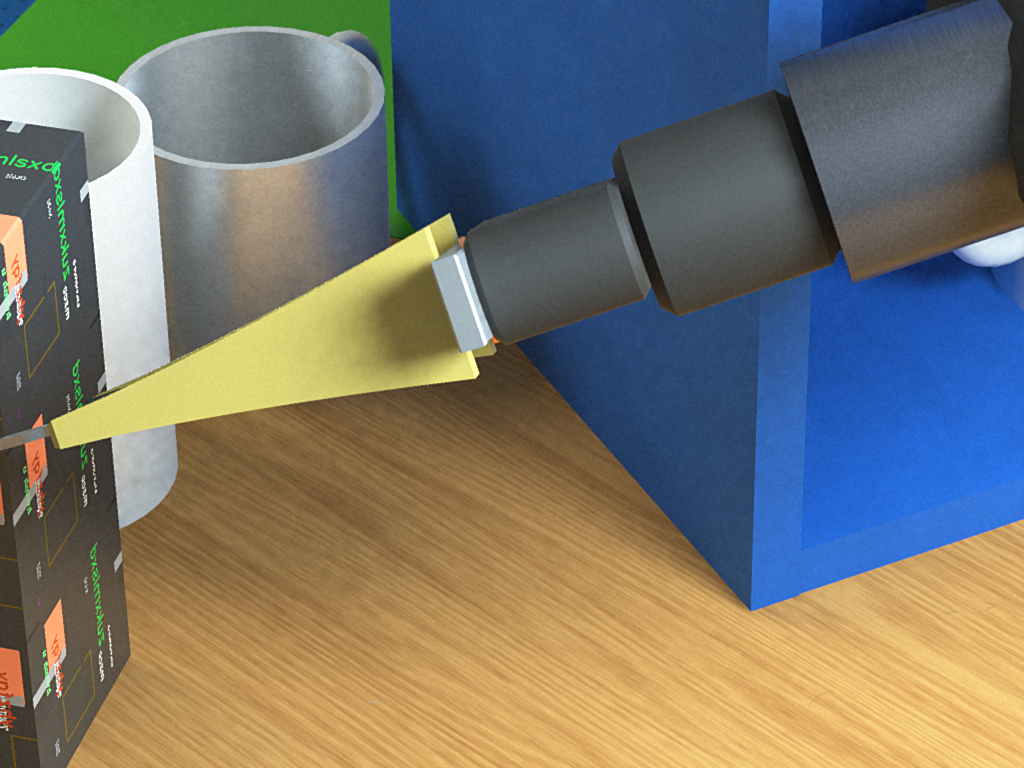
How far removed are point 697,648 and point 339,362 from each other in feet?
0.79

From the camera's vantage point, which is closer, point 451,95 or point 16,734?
point 16,734

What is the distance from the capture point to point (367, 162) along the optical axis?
1.10 metres

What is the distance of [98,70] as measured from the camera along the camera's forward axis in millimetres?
1281

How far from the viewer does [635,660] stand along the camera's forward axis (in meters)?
1.03

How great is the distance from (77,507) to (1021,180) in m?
0.28

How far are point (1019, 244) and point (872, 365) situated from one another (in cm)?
5.5

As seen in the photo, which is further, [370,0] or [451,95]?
[370,0]

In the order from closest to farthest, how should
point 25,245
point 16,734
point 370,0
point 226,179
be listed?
point 25,245
point 16,734
point 226,179
point 370,0

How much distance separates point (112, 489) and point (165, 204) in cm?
12.4

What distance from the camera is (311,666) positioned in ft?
3.39

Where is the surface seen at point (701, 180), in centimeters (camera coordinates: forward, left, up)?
(83.2, -4.1, 4.4)

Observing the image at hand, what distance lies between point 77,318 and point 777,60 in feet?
0.60

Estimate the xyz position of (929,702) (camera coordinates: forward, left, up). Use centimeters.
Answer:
(101.7, -10.9, -8.3)

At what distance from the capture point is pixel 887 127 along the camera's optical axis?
0.82m

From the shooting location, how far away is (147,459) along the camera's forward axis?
3.537ft

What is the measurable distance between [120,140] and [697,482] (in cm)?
18.4

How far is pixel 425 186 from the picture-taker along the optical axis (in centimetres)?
118.3

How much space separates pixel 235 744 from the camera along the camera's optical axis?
100.7cm

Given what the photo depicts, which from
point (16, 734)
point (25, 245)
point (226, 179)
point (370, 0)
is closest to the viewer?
point (25, 245)

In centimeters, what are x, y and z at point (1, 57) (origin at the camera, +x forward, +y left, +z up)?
(128.8, 16.9, 10.8)

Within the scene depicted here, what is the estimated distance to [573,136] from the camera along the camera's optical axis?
106.8 centimetres

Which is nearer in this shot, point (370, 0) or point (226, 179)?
point (226, 179)
